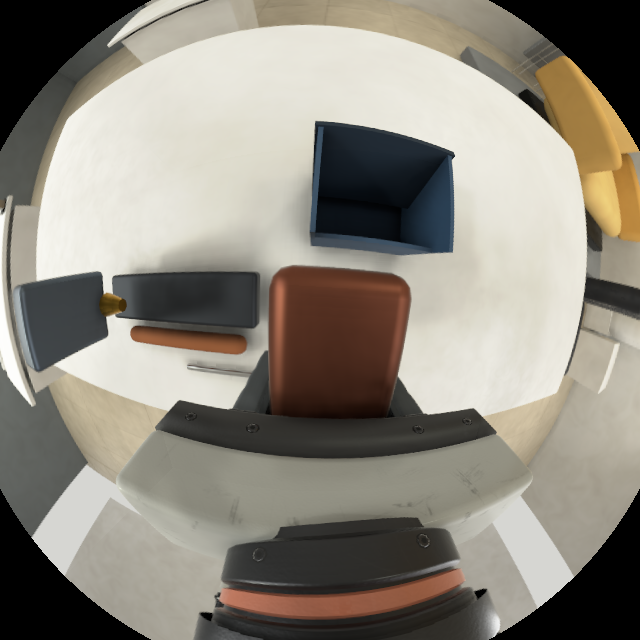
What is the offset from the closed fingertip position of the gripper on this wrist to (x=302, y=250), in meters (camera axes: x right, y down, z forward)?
(-0.025, -0.116, 0.064)

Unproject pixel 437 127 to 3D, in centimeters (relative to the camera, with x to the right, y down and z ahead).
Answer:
(19.3, -31.6, 22.0)

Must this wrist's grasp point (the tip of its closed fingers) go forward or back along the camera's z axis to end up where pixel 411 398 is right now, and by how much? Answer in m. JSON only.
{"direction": "back", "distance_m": 0.102}

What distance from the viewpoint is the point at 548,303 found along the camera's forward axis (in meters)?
0.302

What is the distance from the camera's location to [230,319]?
0.825 ft

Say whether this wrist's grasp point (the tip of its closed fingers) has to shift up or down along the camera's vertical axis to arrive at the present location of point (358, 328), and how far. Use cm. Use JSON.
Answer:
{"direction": "up", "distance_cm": 2.3}

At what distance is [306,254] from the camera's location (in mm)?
272

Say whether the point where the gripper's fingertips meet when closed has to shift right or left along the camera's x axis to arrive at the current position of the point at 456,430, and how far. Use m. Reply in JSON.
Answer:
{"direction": "right", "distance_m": 0.049}

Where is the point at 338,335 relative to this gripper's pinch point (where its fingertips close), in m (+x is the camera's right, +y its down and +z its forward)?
(0.004, -0.021, -0.138)

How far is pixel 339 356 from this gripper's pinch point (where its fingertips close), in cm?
13.7

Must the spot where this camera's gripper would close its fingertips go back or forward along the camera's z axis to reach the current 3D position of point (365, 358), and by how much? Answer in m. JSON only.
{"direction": "back", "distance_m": 0.136}

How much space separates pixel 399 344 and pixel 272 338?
1.69 inches

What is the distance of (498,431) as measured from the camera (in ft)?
4.748

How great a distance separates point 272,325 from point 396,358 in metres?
0.044

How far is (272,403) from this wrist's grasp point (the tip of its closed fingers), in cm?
13.1

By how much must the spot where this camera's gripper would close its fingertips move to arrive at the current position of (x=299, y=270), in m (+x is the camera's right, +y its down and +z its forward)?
(-0.009, -0.041, -0.140)

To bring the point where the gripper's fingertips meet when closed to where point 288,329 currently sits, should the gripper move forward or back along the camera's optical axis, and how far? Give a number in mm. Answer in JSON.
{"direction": "back", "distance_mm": 139}

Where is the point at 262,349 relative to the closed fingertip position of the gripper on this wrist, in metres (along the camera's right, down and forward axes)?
(-0.084, 0.016, 0.096)

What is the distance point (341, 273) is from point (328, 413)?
50 millimetres

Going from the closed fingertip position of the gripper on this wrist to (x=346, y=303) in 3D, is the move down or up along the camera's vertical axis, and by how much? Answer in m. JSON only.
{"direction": "up", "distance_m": 0.031}
